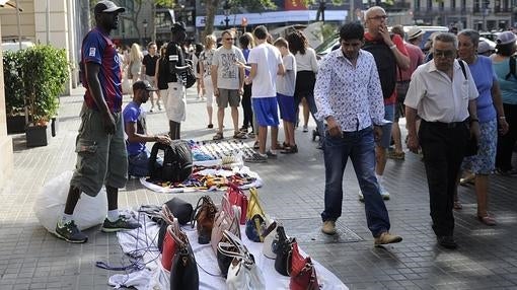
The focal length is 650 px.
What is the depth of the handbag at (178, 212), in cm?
609.8
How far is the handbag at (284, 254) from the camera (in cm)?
485.2
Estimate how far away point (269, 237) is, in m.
5.11
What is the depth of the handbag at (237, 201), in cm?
610.2
